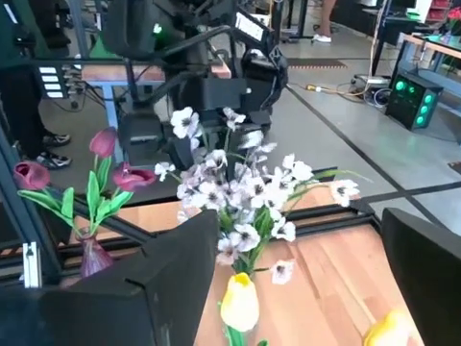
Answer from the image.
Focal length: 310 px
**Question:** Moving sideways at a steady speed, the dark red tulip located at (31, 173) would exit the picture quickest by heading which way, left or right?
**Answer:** Left

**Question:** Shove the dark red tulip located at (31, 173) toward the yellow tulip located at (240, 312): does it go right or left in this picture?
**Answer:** Right

